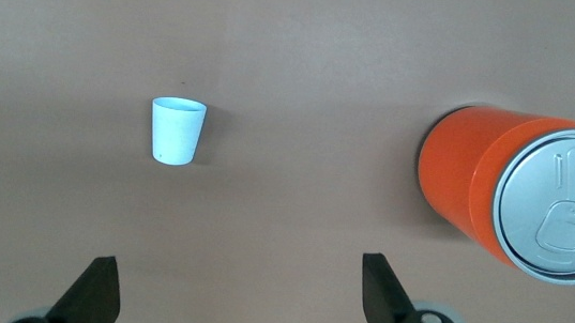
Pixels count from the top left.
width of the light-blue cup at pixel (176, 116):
2.6 in
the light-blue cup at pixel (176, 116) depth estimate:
22.0 in
